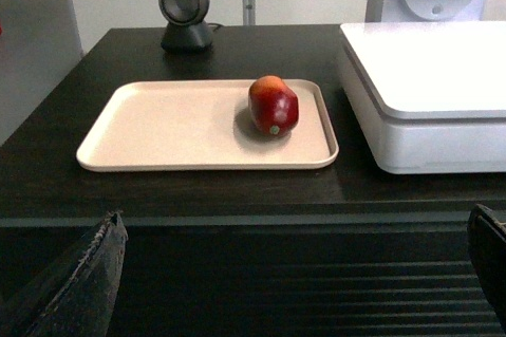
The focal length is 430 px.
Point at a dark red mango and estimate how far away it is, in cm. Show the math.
Pixel: (274, 105)
Edges: (251, 116), (295, 94)
Size in pixels = √((295 − 251)² + (116 − 94)²) = 49 px
True size ≈ 6.1 cm
Distance from the camera = focal length × true size ÷ size in pixels = 430 × 6.1 ÷ 49 = 53.5 cm
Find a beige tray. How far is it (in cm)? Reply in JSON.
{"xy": [171, 131], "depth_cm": 54.5}
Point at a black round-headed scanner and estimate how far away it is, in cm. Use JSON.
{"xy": [185, 13], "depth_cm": 77.0}
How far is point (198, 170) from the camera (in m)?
0.476
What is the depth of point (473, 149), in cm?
41.9
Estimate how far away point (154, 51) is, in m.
0.796
